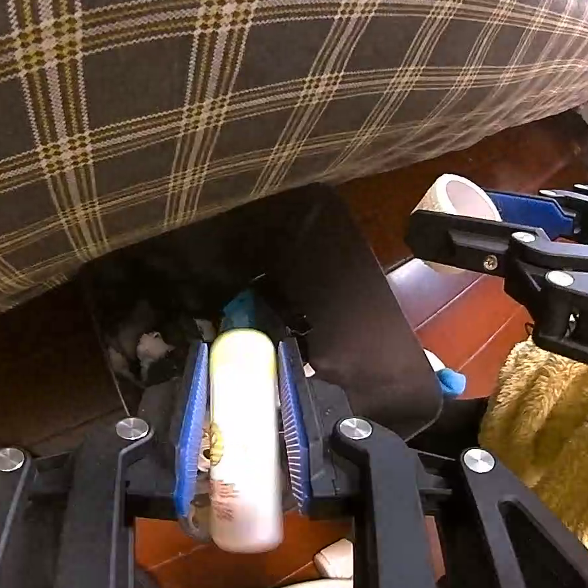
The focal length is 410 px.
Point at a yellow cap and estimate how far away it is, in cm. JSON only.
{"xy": [244, 350], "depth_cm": 10.8}
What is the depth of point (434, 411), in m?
0.24
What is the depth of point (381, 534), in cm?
4.6
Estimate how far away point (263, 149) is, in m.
0.14
